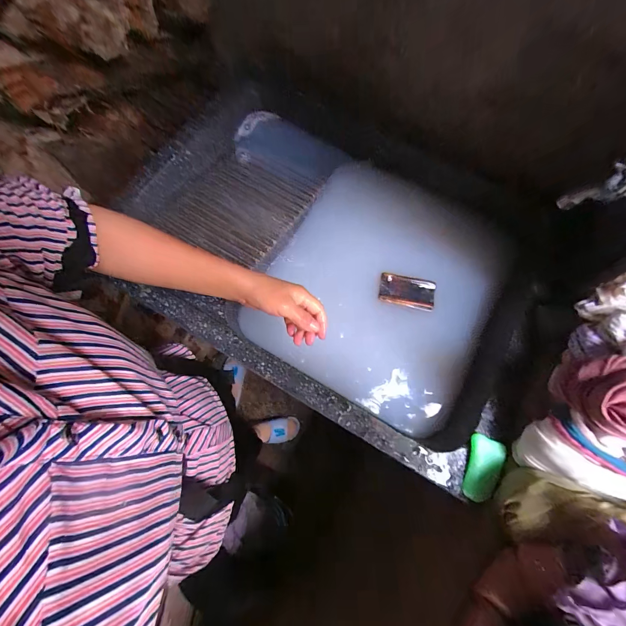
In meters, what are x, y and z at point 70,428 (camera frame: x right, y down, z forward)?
(-0.149, 0.071, 0.175)

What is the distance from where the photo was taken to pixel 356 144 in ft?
2.307

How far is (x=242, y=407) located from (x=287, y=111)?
1.054 metres

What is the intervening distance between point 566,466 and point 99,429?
0.496 metres

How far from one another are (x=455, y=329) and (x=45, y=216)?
653 millimetres

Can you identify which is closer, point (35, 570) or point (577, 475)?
point (35, 570)

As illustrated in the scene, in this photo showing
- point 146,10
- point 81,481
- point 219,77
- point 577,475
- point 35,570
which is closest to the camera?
point 35,570

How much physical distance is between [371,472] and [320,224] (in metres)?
0.946

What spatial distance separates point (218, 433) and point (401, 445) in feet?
0.889

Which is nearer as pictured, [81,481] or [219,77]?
[81,481]

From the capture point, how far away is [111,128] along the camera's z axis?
0.583m

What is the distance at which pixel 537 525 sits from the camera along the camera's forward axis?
1.091 feet

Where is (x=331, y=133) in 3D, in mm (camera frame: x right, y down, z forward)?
(43, -416, 663)

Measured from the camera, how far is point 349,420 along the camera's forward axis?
17.34 inches

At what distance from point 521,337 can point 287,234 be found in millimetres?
495

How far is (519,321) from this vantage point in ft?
1.720

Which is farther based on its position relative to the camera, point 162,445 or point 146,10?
point 146,10

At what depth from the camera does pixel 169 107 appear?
59.0 centimetres

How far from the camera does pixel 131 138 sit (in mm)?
606

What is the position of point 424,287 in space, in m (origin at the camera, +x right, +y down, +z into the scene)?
(0.229, -0.052, 0.586)

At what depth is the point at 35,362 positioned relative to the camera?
0.180 metres

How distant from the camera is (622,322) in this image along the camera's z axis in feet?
1.202

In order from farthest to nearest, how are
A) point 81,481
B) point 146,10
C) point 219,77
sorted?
point 219,77, point 146,10, point 81,481
